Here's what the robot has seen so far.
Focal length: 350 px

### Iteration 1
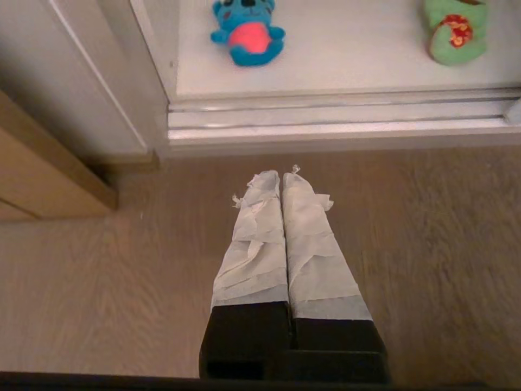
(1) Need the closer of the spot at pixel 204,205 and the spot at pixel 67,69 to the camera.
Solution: The spot at pixel 67,69
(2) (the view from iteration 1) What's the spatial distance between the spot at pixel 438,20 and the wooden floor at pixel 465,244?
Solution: Approximately 45.8 cm

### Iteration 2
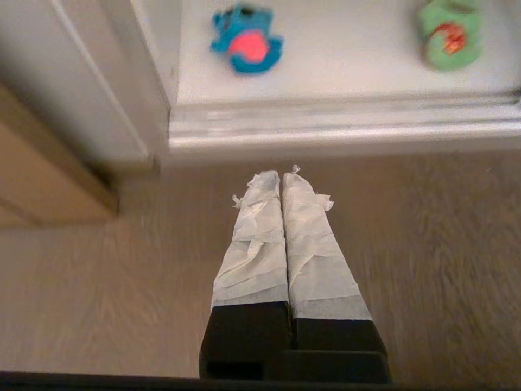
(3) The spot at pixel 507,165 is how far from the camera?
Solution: Approximately 79.2 cm
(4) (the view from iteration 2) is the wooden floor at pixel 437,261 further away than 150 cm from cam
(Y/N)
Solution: N

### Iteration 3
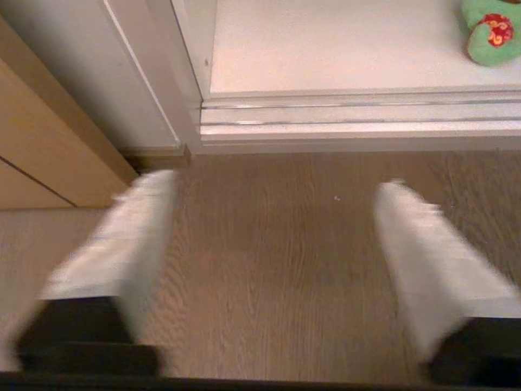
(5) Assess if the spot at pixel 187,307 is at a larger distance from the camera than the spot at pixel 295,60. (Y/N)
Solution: N
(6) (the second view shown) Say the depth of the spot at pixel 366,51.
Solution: Approximately 80.2 cm
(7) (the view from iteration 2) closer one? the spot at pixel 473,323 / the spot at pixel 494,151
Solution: The spot at pixel 473,323
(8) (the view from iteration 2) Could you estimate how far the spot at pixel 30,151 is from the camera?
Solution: Approximately 45.1 cm
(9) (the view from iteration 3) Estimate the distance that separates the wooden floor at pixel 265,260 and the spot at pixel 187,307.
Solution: Approximately 17.8 cm
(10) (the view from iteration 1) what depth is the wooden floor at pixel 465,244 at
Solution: Approximately 73.1 cm
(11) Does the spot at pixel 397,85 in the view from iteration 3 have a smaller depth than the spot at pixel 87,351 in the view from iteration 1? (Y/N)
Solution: N
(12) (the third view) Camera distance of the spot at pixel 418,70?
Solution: Approximately 76.0 cm
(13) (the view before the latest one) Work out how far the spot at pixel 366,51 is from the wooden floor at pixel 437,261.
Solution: Approximately 47.4 cm
